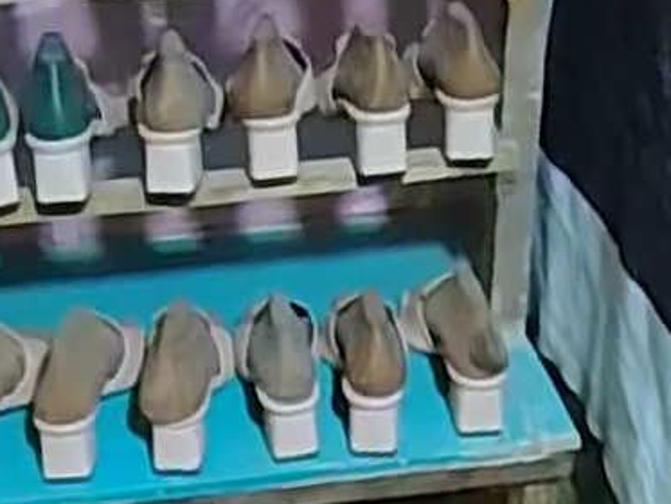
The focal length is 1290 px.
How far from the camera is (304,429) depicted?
126.3cm

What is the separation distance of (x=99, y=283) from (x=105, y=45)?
0.29 m

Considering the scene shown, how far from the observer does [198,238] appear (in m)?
1.69

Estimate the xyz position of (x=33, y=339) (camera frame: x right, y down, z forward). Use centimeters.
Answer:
(-31.7, 9.1, 136.1)

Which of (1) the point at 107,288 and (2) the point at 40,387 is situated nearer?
(2) the point at 40,387

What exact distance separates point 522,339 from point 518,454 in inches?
7.81

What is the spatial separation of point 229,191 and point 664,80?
0.41 meters

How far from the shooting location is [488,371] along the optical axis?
1253mm

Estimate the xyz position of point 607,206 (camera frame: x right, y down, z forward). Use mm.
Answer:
(253, -43, 1202)

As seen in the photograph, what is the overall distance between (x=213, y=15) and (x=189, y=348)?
1.407ft

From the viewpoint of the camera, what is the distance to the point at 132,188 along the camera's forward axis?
1.22 m

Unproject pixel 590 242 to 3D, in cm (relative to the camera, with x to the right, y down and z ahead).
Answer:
(27.4, -1.1, 138.7)

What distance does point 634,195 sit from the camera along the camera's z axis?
3.800 ft

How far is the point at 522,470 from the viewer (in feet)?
4.31

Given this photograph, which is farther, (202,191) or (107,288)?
(107,288)

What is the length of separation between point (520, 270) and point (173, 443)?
414 mm

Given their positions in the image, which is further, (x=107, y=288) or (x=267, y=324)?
(x=107, y=288)

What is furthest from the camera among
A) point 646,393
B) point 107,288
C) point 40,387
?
point 107,288

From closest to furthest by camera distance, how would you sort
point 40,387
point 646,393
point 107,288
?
point 646,393, point 40,387, point 107,288

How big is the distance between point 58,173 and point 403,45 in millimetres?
429

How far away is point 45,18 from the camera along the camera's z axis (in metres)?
1.45

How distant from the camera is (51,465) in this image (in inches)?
49.03

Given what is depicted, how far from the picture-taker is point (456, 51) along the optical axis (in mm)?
1299
